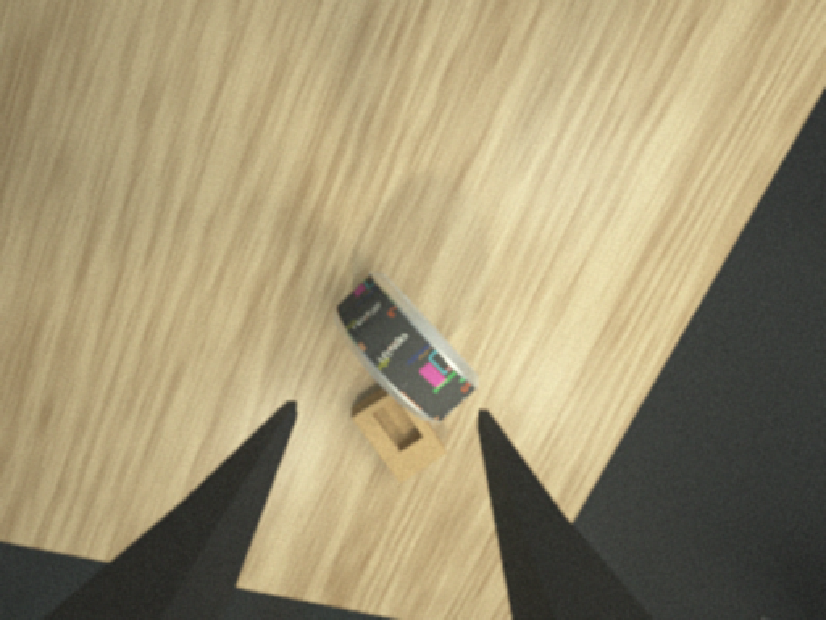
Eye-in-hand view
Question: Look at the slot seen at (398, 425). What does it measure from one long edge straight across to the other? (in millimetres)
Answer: 19

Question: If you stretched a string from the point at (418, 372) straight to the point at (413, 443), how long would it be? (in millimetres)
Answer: 109

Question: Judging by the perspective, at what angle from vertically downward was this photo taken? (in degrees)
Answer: 17

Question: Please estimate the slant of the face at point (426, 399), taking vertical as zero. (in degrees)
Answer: 74

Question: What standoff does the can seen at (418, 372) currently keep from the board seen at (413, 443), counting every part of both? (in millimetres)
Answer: 7

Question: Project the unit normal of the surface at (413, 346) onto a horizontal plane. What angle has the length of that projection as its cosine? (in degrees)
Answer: 73

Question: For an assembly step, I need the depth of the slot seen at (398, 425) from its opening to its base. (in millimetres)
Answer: 11

